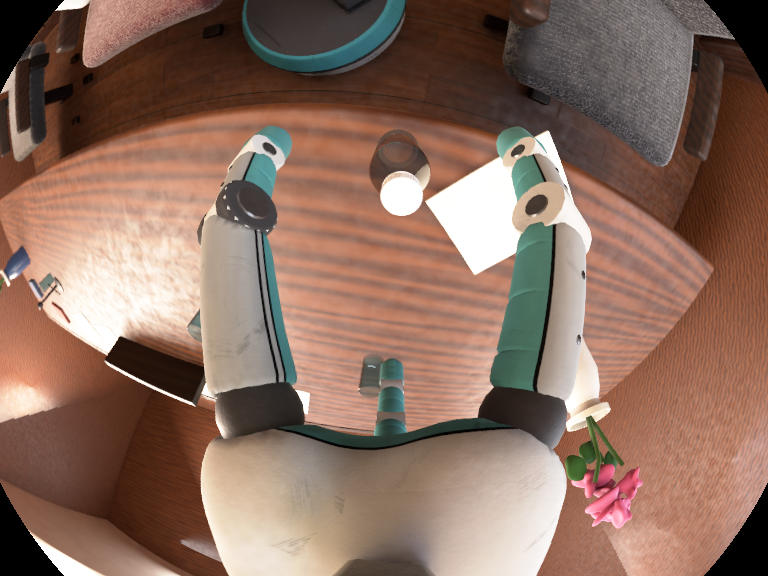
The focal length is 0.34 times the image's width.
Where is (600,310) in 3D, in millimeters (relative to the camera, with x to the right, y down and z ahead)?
(599, 62, 541)

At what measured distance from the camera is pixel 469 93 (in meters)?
0.84

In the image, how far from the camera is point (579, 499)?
54.27 inches

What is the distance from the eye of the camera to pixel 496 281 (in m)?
0.50

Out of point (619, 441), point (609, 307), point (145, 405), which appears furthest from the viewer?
point (145, 405)

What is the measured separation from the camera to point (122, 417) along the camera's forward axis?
239.2cm

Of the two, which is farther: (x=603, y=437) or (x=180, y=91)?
(x=180, y=91)

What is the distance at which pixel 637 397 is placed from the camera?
1238mm

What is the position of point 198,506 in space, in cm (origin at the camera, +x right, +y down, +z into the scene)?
(-279.9, 329.7, 217.9)

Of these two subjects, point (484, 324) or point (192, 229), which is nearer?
point (192, 229)

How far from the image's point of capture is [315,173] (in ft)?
1.22

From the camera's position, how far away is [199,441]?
9.859 ft

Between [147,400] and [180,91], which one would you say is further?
[147,400]

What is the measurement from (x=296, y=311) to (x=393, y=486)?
22.88 inches

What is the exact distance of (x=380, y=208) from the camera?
0.41m

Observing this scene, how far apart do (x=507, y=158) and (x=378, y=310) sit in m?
0.49

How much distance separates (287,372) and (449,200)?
0.40 meters

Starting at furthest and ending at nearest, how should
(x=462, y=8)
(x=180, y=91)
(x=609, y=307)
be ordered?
(x=180, y=91) → (x=462, y=8) → (x=609, y=307)

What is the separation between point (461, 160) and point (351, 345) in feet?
1.61

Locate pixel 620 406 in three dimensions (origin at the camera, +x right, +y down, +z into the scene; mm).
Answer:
(2020, 1012, 1391)

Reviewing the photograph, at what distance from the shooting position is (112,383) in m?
2.31

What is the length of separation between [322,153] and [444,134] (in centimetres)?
18.5

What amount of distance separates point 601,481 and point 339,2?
1.47 meters
